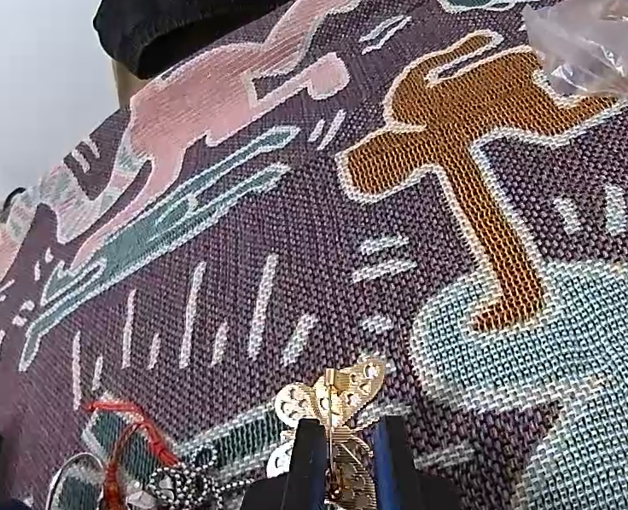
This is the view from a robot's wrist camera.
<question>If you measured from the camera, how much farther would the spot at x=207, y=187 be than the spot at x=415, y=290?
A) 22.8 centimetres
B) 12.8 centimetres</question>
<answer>B</answer>
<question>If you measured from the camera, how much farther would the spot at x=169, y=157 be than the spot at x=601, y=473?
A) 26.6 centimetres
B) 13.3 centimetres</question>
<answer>A</answer>
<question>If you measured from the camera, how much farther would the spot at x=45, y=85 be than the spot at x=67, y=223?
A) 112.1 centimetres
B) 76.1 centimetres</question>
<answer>A</answer>
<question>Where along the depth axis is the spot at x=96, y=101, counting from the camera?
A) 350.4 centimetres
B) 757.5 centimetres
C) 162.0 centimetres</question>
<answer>C</answer>
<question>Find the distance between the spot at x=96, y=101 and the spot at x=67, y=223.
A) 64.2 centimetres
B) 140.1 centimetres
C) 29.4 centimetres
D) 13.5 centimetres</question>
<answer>B</answer>
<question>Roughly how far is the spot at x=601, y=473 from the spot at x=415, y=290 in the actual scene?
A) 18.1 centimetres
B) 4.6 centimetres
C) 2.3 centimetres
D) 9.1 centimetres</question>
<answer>D</answer>
